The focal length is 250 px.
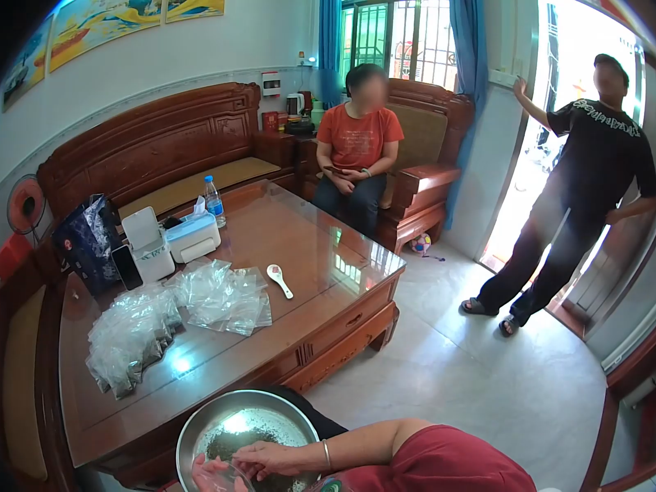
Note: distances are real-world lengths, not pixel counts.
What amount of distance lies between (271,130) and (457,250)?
6.850 feet

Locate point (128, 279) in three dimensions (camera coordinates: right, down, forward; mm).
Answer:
(-1009, 133, 959)

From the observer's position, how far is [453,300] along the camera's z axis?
1.408 metres

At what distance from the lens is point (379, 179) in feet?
4.885

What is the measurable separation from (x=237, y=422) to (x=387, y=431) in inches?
14.14

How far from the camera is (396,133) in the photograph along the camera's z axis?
1.335 metres

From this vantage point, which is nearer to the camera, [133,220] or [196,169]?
[133,220]

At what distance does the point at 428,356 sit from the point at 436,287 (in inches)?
20.60

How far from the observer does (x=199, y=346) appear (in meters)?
0.557

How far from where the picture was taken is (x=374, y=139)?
1346mm

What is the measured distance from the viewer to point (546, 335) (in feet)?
3.806

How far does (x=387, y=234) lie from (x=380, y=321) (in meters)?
0.611

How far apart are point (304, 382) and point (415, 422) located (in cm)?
48.1

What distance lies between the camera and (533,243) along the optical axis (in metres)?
1.009

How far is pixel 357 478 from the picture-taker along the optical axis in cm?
21.0

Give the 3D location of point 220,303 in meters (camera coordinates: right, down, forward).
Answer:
(-0.301, 0.155, 0.644)

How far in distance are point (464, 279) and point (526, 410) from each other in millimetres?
991

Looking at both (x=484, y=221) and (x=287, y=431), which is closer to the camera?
(x=287, y=431)

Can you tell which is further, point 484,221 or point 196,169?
point 196,169

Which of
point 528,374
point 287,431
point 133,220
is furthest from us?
point 528,374

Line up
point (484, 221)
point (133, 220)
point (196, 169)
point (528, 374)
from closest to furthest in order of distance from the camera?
point (133, 220)
point (528, 374)
point (484, 221)
point (196, 169)

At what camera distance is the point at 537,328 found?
1.205 metres

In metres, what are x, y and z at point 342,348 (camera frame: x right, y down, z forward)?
(0.048, 0.343, 0.793)
